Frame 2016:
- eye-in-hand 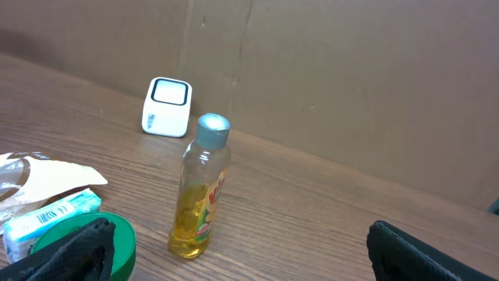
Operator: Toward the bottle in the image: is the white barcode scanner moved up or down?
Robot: down
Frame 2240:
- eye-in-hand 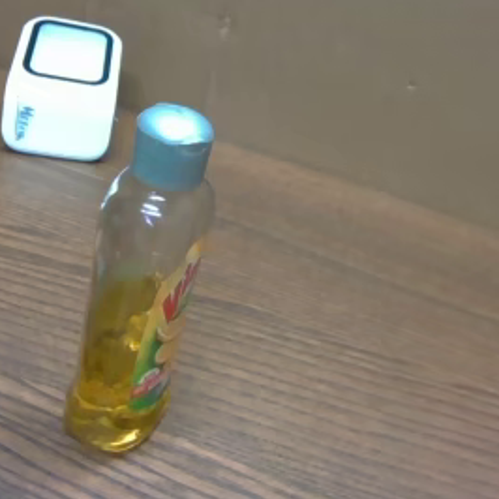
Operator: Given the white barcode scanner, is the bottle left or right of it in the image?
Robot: right
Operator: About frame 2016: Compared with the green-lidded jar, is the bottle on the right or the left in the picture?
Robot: right
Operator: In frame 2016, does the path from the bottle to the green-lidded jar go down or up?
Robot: down
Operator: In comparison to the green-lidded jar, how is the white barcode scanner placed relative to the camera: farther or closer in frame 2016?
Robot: farther
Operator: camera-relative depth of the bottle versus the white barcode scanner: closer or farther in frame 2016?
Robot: closer
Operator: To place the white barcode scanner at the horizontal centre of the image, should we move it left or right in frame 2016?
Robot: right
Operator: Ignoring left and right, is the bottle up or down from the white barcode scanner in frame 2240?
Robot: down
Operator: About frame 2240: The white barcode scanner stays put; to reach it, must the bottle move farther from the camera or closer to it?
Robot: farther
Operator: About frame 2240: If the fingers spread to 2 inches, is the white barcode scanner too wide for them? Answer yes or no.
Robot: Yes
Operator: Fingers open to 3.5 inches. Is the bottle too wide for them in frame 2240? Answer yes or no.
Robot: No
